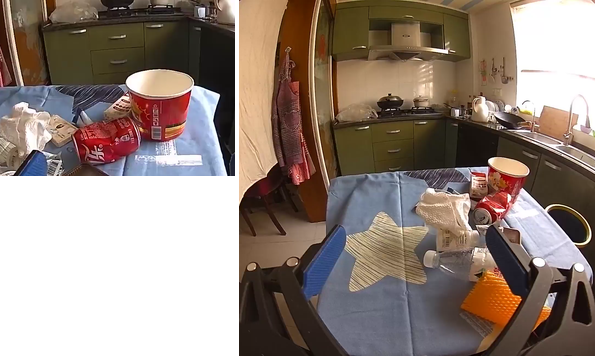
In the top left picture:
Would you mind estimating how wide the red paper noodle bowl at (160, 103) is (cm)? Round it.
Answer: About 11 cm across.
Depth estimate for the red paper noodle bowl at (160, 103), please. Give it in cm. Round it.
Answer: The depth is 38 cm.
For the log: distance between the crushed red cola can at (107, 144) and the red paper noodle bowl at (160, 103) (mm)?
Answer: The distance is about 114 mm.
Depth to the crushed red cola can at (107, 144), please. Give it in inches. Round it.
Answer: About 14 in.
